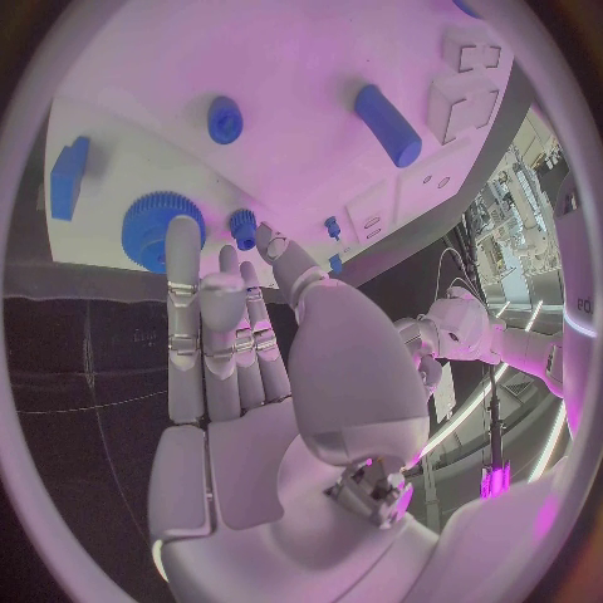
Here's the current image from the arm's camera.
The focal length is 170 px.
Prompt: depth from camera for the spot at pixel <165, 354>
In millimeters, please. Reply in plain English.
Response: In camera coordinates, the spot at pixel <165, 354> has a depth of 528 mm.

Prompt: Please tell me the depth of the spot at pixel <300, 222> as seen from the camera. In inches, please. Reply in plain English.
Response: The camera is separated from the spot at pixel <300, 222> by 6.6 in.

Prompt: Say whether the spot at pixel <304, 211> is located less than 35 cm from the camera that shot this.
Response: yep

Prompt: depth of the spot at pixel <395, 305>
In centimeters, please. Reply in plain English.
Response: The estimated depth of the spot at pixel <395, 305> from the camera is 66.0 cm.

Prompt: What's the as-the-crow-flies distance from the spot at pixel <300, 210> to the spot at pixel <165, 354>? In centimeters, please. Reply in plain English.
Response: The distance from the spot at pixel <300, 210> to the spot at pixel <165, 354> is 68.1 cm.

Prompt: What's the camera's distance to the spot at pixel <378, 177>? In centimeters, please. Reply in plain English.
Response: The spot at pixel <378, 177> lies at roughly 14.0 cm from the camera.

